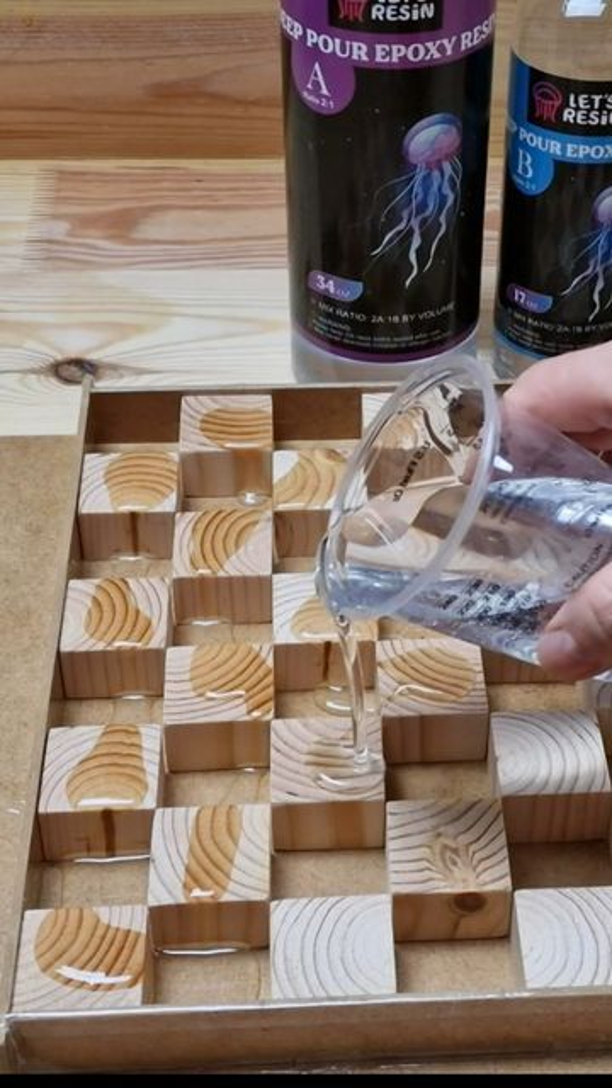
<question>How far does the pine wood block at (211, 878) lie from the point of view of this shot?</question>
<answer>833 mm</answer>
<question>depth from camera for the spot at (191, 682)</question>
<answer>891 mm</answer>
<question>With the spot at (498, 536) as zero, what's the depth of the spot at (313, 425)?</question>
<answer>190 mm</answer>
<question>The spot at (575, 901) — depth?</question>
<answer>820 mm</answer>
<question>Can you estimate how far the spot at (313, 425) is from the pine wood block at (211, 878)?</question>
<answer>242 mm</answer>
